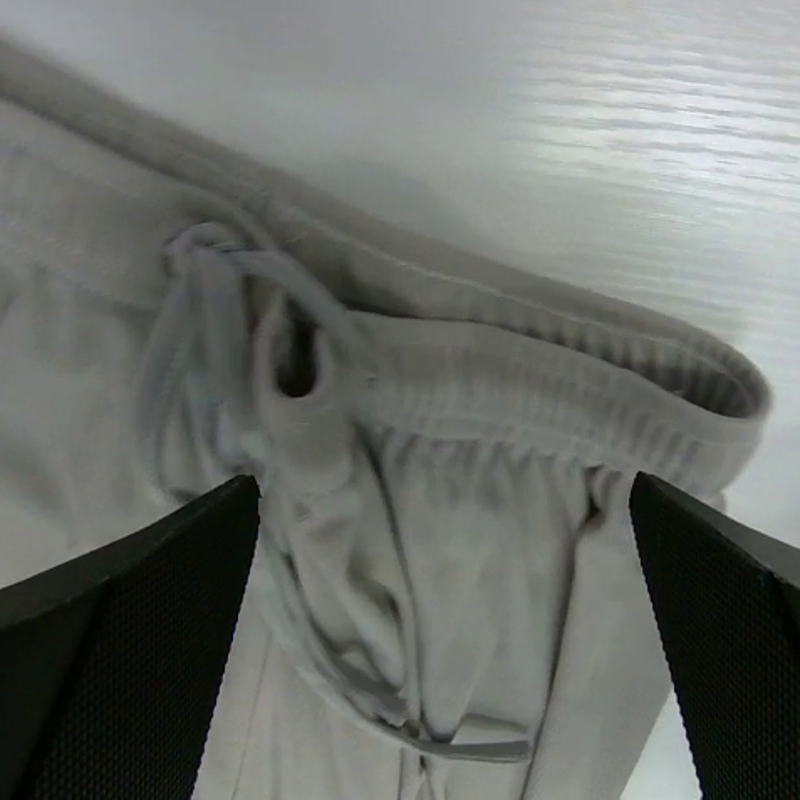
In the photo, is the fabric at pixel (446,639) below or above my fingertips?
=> below
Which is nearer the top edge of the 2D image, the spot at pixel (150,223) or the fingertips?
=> the spot at pixel (150,223)
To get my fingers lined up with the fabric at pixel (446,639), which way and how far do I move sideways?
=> 0.1 centimetres right
